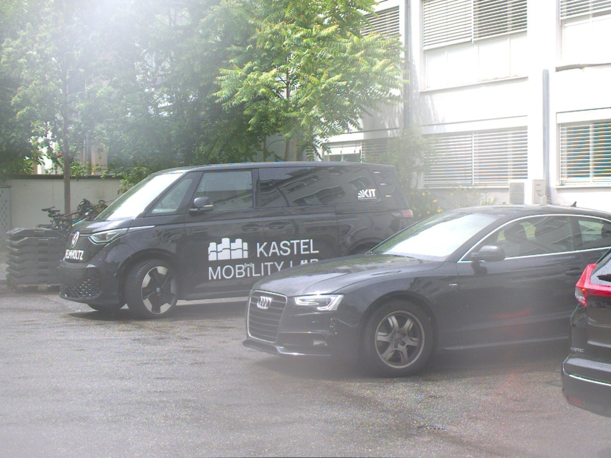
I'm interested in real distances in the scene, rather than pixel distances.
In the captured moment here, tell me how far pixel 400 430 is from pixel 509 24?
19473 millimetres

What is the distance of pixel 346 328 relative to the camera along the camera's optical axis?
10517mm

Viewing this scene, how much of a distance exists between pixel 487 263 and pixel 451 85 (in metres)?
18.8

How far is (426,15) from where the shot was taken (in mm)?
30122

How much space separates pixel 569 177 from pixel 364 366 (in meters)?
15.3

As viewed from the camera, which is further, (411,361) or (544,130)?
(544,130)

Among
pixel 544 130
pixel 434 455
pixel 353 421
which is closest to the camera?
pixel 434 455

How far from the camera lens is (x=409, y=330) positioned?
423 inches

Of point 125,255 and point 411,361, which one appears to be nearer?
point 411,361

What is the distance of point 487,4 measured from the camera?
2792 centimetres

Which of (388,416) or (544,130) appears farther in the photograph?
(544,130)

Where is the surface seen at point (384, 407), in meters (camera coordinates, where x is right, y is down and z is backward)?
(0.60, 1.35, -10.01)

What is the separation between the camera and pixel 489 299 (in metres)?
11.0

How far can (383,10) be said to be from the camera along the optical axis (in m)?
29.5

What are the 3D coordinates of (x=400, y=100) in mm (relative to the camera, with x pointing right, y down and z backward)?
(2281, -3067, -31360)

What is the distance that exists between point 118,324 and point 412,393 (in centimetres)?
592

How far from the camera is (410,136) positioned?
3095 centimetres

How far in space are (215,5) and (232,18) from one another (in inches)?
54.9

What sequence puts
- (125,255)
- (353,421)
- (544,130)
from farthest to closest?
(544,130)
(125,255)
(353,421)

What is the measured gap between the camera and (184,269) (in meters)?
16.0

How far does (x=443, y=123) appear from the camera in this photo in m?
29.5

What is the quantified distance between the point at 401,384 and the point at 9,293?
1060 centimetres

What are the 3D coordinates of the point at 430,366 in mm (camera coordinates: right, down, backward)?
(1023, 1126, -10768)
